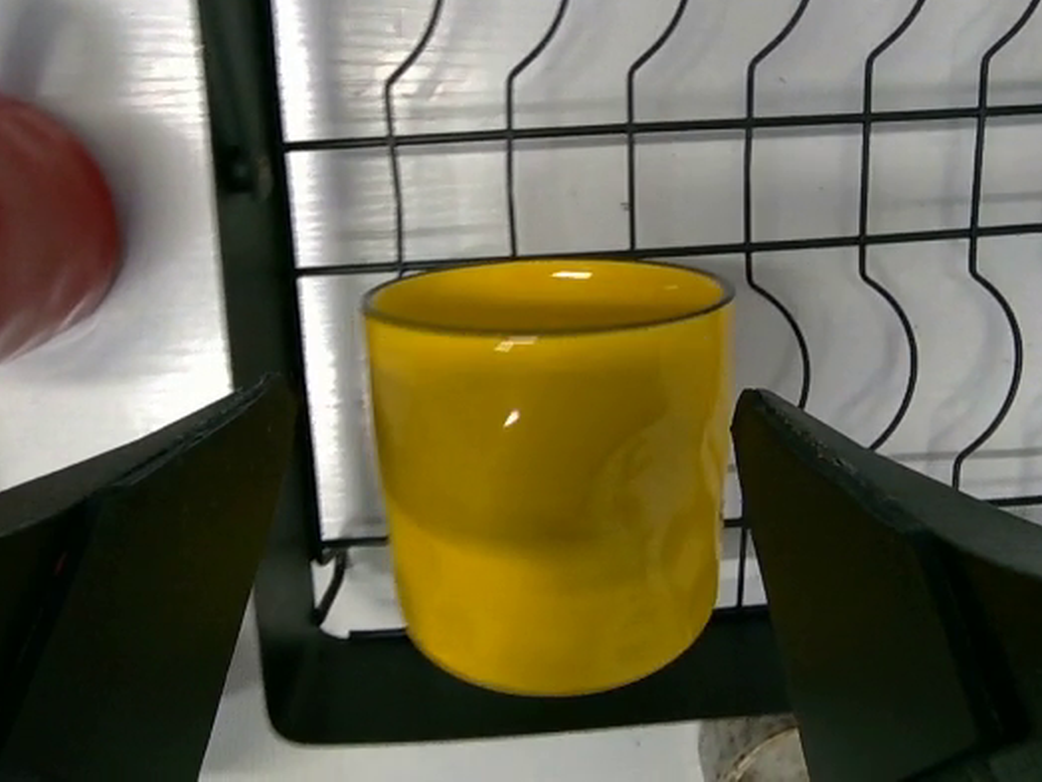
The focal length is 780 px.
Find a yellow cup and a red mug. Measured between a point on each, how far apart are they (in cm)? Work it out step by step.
Yellow cup: at (551, 394), depth ≈ 14.9 cm
Red mug: at (12, 213), depth ≈ 19.4 cm
Offset in the image plane ≈ 14.1 cm
Depth offset = 19.4 - 14.9 = 4.5 cm
Straight-line distance = √(offset in the image plane² + depth offset²) = √(14.1² + 4.5²) = 14.8 cm
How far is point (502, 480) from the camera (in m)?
0.154
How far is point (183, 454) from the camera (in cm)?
10.6
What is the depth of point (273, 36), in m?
0.223
